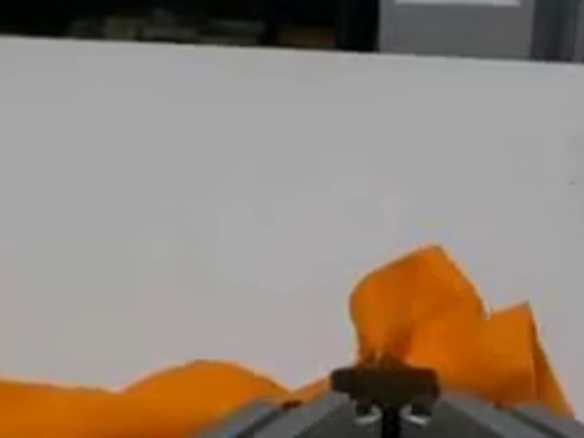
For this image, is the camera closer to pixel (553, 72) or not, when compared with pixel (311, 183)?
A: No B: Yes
A

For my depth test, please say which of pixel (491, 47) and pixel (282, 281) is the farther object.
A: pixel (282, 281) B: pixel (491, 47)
B

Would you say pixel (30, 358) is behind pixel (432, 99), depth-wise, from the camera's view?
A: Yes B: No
B

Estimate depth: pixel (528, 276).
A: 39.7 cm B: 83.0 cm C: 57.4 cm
A

